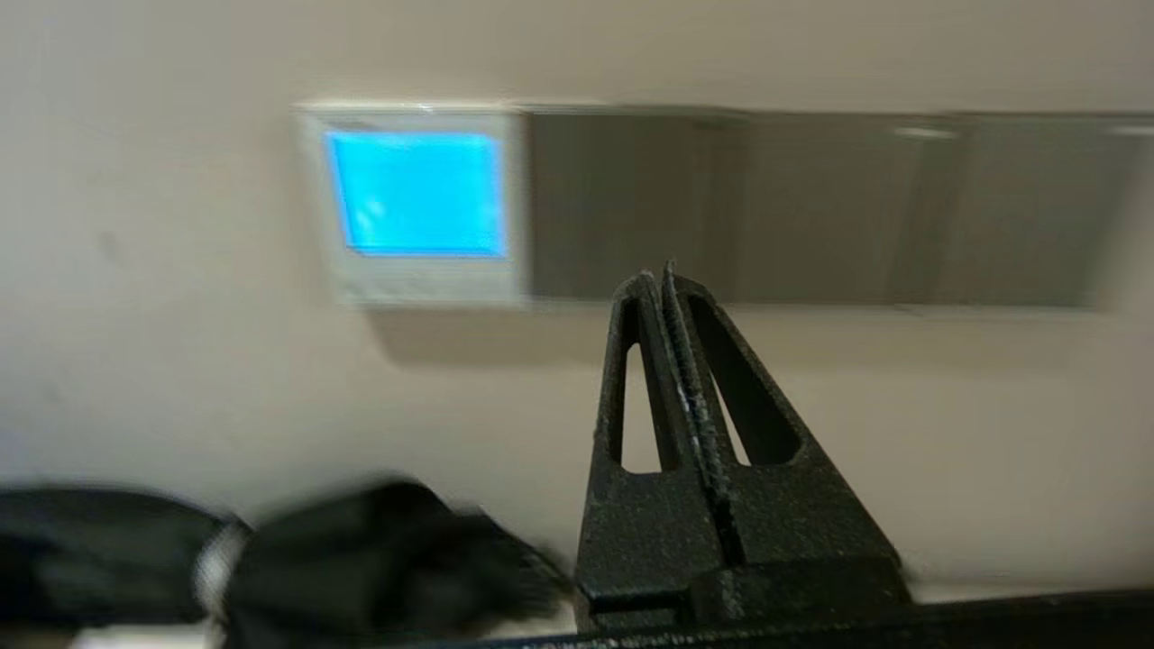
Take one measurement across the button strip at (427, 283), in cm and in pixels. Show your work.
Actual size ≈ 7.7 cm
Edge pixels: (342, 283), (517, 283)
Apparent size = 517 - 342 = 175 px
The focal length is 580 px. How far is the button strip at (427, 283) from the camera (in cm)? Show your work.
Depth = focal length * actual size / apparent size = 580 * 7.7 / 175 = 25.5 cm
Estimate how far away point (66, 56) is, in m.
0.238
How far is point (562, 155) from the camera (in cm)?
23.3
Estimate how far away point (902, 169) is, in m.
0.231
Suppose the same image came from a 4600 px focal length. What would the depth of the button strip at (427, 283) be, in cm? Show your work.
Depth = focal length * actual size / apparent size = 4600 * 7.7 / 175 = 202.4 cm
